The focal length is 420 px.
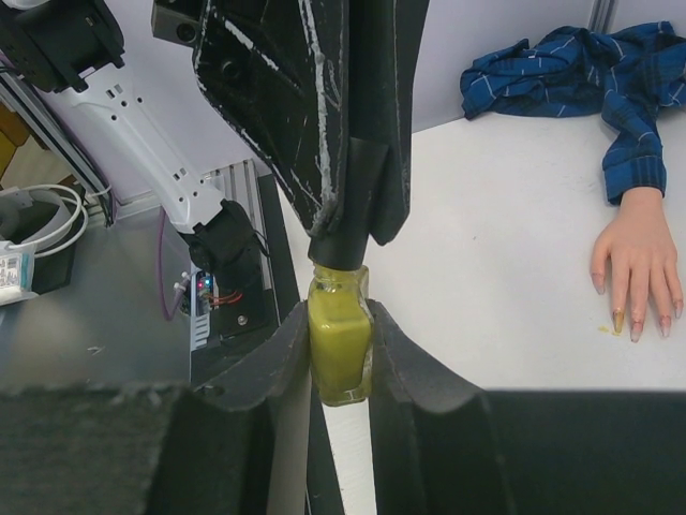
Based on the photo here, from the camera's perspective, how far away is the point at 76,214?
2.533 feet

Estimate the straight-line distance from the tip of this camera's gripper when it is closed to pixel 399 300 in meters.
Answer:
0.432

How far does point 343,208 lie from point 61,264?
2.609 ft

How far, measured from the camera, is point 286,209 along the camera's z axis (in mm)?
746

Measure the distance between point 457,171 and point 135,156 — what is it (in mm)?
498

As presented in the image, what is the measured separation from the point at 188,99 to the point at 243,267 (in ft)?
1.153

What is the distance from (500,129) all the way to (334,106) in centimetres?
75.1

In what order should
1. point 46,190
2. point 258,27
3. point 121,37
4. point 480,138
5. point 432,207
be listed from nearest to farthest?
point 258,27 → point 121,37 → point 432,207 → point 480,138 → point 46,190

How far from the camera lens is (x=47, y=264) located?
0.727 m

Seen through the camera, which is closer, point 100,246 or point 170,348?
point 170,348

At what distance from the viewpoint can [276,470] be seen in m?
0.069

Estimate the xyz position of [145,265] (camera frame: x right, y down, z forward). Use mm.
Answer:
(-342, 5, 715)

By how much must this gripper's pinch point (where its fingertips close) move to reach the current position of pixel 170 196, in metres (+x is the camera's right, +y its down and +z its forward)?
(-0.201, -0.094, 0.336)

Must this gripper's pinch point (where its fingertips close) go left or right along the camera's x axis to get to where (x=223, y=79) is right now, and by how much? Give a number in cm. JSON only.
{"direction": "left", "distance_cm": 3.6}

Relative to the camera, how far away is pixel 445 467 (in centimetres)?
4.9

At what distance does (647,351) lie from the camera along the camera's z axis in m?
0.466

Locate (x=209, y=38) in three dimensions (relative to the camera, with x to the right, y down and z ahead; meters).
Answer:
(-0.042, -0.070, 0.129)

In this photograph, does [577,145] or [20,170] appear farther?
[20,170]

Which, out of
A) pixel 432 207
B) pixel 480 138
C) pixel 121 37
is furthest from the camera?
pixel 480 138

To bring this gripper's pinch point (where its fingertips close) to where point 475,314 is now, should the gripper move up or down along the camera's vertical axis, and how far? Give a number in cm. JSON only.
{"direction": "down", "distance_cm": 5.0}

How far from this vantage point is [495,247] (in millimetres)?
599

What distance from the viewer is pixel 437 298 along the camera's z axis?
0.563 m

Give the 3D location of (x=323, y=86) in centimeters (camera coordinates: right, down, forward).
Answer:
(-0.5, -4.3, 10.2)

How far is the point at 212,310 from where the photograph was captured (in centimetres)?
62.1

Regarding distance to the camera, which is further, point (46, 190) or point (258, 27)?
point (46, 190)

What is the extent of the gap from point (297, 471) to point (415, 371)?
4.1cm

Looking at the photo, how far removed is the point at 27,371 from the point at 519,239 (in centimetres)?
75.1
